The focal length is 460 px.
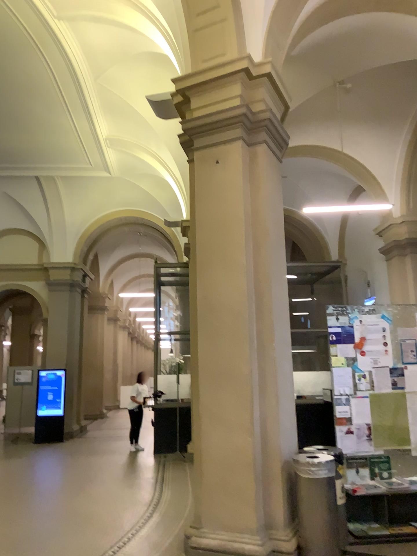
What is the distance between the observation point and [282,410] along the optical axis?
4469 mm

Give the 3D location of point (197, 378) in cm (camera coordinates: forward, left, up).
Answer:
(453, 11, -99)

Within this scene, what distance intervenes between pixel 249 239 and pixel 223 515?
2.54 meters

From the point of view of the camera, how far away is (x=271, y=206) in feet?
16.3

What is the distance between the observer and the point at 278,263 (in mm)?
4801

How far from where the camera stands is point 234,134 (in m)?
4.75

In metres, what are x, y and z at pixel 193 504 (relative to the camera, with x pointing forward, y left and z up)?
(4.38, 0.15, -2.16)

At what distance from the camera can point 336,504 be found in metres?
3.97

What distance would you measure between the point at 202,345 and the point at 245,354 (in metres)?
0.48

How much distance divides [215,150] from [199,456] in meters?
3.02

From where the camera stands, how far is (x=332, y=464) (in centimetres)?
405

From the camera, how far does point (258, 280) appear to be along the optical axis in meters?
4.59

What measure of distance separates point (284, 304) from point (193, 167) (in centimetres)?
172

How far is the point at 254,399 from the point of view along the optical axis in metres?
4.18

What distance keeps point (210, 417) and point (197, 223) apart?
1.91 m

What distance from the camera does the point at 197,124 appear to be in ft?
15.8

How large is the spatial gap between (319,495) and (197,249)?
98.7 inches

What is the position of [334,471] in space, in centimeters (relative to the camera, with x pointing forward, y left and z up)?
(403, -109, -170)
